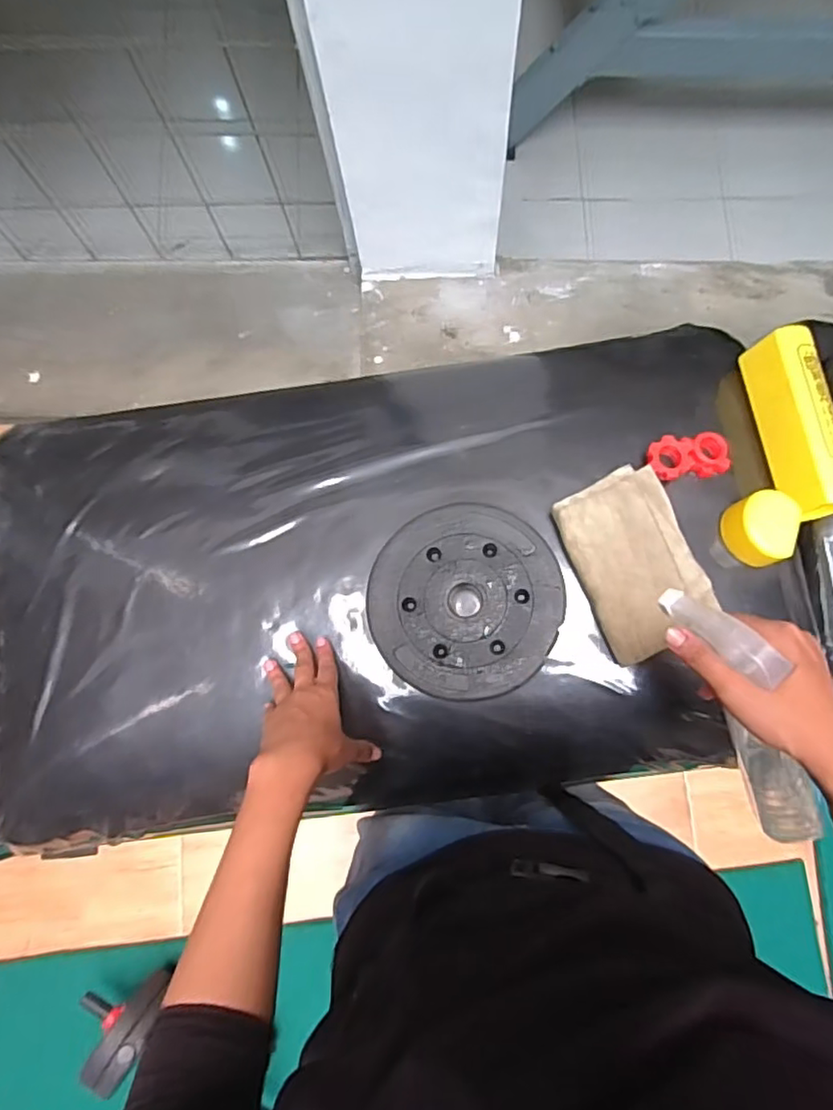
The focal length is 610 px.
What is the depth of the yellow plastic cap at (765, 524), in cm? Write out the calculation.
Opposite edges: (718, 528), (800, 528)
Physical size ≈ 7.7 cm
Size in pixels = 800 - 718 = 82 px
Distance from the camera = focal length × physical size / size in pixels = 610 × 7.7 / 82 = 57.3 cm
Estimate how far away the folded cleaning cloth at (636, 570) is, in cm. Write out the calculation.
Opposite edges: (586, 488), (666, 649)
Physical size ≈ 16.6 cm
Size in pixels = √((666 - 586)² + (649 - 488)²) = 180 px
Distance from the camera = focal length × physical size / size in pixels = 610 × 16.6 / 180 = 56.3 cm
